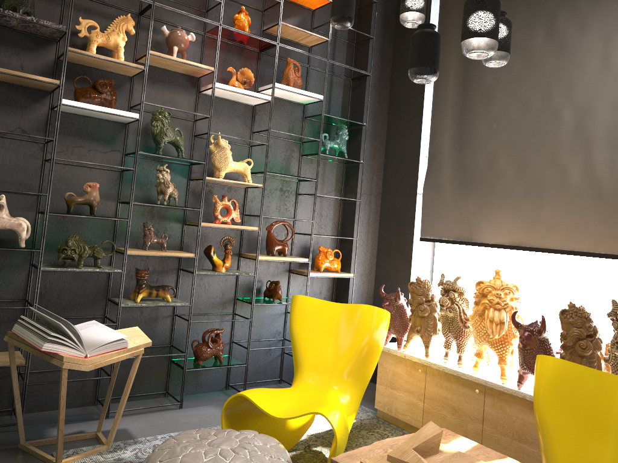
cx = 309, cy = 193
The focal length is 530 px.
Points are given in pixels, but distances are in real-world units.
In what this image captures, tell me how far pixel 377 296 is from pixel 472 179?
1426mm

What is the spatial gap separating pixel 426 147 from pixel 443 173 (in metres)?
0.38

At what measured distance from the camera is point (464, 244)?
414cm

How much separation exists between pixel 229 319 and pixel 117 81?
6.49 feet

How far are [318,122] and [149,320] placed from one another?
7.13 ft

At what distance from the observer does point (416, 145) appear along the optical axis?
15.3 feet

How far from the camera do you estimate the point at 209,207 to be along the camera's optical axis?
4123mm

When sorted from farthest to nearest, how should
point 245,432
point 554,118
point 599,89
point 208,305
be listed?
point 208,305 → point 554,118 → point 599,89 → point 245,432

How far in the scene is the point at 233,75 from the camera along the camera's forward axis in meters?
4.09

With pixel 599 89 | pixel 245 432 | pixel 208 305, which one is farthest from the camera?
pixel 208 305

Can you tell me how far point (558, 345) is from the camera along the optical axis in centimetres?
374

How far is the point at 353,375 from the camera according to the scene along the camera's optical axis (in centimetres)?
316

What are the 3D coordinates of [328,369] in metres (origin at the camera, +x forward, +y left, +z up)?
(3.20, -0.12, -1.06)

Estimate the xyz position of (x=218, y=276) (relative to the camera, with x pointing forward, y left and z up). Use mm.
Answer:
(4164, 704, -652)

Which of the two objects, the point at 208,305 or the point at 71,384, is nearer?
the point at 71,384

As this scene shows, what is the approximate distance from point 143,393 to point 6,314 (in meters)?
1.09

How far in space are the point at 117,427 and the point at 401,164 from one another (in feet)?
9.98

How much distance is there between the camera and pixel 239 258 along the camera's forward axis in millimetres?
4265

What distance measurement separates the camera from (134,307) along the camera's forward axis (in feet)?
11.5

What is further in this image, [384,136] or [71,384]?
[384,136]

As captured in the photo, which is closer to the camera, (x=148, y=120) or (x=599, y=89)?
(x=599, y=89)

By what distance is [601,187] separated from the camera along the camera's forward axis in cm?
334

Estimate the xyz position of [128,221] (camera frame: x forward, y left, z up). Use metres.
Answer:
(3.48, 1.18, -0.19)
